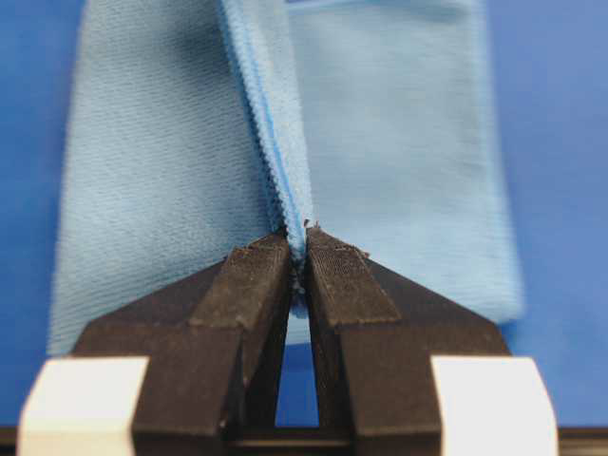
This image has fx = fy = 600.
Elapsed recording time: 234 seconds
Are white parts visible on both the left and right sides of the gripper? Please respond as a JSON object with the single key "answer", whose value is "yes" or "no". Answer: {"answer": "yes"}
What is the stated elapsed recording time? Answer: The elapsed recording time is 234 seconds.
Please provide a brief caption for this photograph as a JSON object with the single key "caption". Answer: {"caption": "A dark gripper pinching a light blue cloth above a blue surface"}
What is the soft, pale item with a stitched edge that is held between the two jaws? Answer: A cloth or towel
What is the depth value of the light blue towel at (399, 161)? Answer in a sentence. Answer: I'd say 0.21 metres.
